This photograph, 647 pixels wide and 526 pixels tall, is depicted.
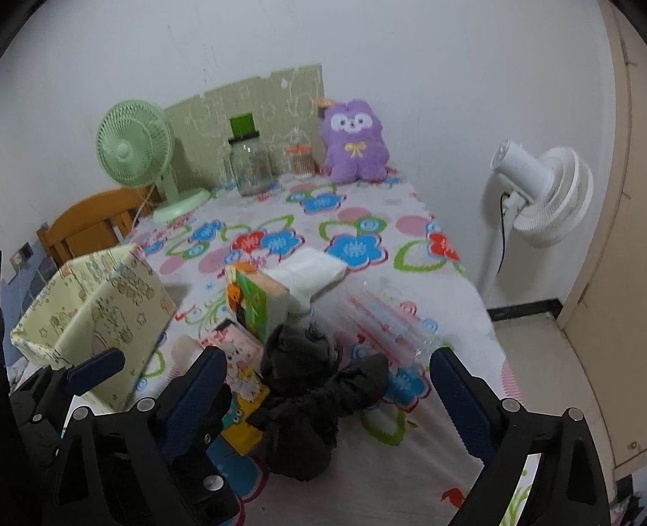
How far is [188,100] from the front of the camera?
21.81 inches

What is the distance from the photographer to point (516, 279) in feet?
2.83

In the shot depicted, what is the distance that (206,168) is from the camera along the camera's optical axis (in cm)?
67.6

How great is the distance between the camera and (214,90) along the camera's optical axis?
545 mm

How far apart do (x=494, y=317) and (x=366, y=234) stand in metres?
0.99

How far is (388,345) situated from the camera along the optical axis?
0.647 ft

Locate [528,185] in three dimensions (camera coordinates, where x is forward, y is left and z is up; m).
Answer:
(0.464, -0.483, 0.192)

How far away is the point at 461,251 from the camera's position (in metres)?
0.79

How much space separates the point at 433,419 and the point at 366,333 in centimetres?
9.3

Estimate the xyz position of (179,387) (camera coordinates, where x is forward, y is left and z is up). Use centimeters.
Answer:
(7.4, 5.1, -4.2)

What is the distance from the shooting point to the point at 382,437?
14.6 cm

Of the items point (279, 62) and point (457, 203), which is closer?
point (279, 62)

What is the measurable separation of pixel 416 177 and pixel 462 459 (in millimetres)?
680

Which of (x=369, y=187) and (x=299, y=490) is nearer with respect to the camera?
(x=299, y=490)

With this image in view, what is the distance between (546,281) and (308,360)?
3.993 feet

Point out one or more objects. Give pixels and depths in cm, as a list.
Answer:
- white tissue pack (306, 274): 26.3 cm
- white floor fan (539, 197): 46.0 cm
- dark cloth (313, 393): 13.8 cm

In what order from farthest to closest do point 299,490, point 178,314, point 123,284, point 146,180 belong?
point 146,180
point 178,314
point 123,284
point 299,490

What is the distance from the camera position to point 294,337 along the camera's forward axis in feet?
0.53
